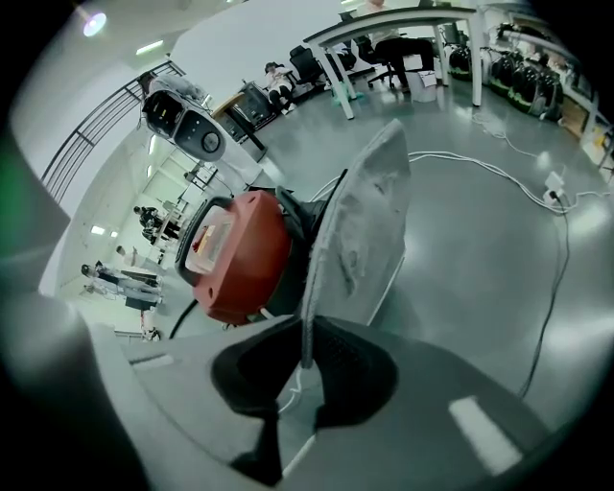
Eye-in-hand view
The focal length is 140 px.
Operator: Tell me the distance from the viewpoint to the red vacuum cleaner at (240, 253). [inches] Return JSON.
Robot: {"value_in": 5.5}
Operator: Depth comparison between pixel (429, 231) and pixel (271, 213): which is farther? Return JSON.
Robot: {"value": "pixel (429, 231)"}
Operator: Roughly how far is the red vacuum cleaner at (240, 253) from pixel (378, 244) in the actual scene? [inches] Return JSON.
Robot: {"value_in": 5.9}
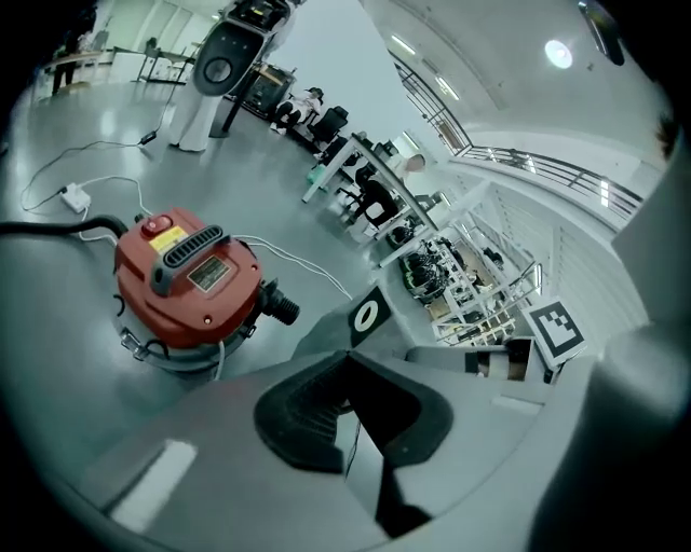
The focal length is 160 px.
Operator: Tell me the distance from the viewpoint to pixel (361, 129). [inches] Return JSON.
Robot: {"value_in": 111.5}
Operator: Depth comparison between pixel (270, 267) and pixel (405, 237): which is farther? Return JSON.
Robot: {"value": "pixel (405, 237)"}
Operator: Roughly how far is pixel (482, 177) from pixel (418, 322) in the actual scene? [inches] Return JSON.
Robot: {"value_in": 147.6}
